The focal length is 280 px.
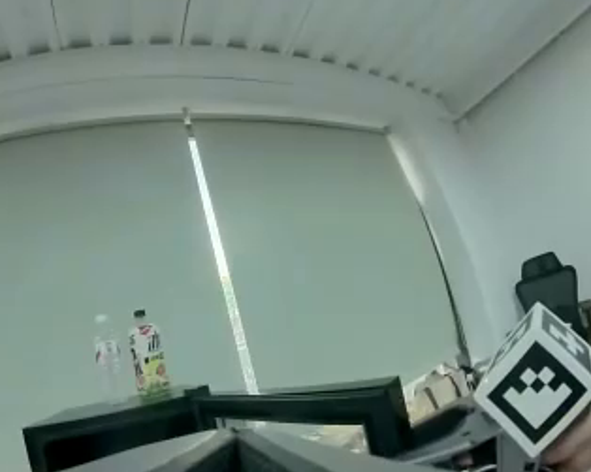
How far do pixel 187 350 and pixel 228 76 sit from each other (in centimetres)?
168.2

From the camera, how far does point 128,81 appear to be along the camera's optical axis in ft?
4.73

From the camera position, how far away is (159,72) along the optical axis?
1521 mm

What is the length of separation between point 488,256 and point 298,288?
5.641 feet

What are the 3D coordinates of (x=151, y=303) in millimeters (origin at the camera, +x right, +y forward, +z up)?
(-656, 1168, -302)

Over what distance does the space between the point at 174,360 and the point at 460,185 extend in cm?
259.6

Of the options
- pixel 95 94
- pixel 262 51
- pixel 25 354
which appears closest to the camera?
pixel 25 354

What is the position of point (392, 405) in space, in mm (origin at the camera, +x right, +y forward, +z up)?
(95, 234, -150)

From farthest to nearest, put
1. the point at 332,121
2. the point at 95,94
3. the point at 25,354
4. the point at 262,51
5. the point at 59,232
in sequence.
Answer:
the point at 332,121
the point at 262,51
the point at 95,94
the point at 59,232
the point at 25,354

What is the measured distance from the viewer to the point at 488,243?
2314 millimetres

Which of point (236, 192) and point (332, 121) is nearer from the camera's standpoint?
point (236, 192)

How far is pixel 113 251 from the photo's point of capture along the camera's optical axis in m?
1.19

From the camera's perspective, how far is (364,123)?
2446 millimetres

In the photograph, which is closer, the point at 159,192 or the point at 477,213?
the point at 159,192

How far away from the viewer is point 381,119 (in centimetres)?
252.4

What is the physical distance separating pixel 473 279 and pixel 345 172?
1242 mm

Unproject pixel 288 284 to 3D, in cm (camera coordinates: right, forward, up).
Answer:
(-3.2, 153.3, -26.2)

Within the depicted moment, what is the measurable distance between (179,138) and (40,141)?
2.749 feet

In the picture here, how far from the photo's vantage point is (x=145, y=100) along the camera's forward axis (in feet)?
5.06

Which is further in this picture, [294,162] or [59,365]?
[294,162]

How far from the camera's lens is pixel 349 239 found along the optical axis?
186.1cm

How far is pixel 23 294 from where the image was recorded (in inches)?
35.51

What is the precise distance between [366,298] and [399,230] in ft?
2.19
